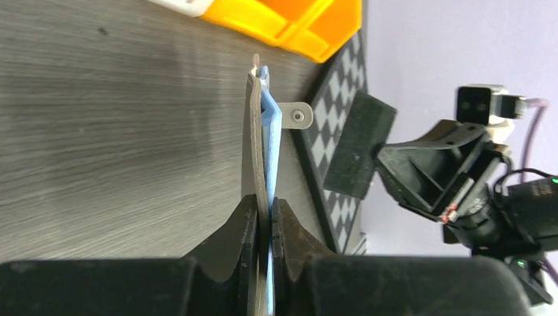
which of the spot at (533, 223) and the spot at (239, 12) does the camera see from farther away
In terms of distance to the camera, between the spot at (533, 223) and the spot at (239, 12) the larger belongs to the spot at (533, 223).
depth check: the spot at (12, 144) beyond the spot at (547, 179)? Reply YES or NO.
NO.
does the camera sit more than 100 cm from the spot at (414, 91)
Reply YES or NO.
NO.
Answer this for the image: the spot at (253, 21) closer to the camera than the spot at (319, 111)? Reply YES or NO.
YES.
